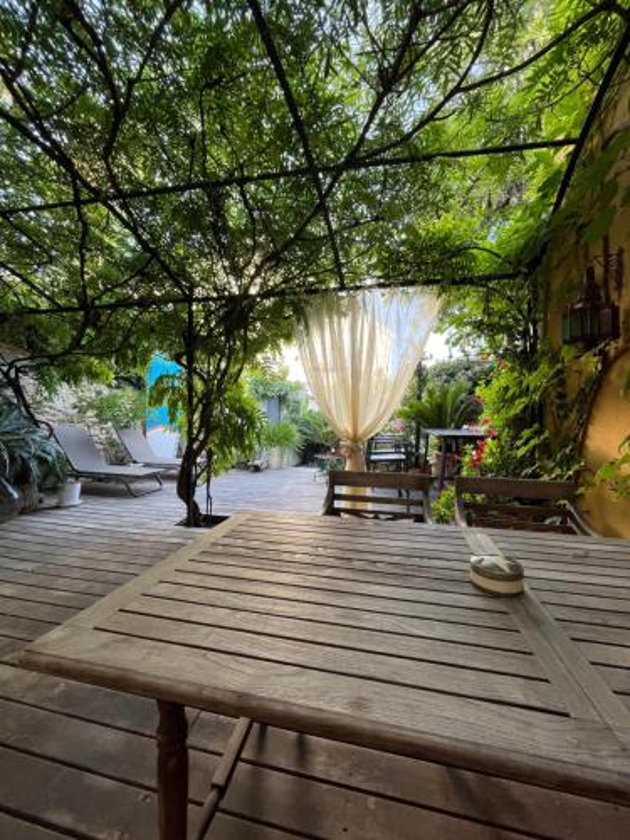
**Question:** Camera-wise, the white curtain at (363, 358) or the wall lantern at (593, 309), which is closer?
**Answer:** The wall lantern, by the look of it.

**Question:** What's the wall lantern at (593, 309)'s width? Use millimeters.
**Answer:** Maybe 242 mm.

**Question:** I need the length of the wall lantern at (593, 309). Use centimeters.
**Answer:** Best guess, 48.1 cm.

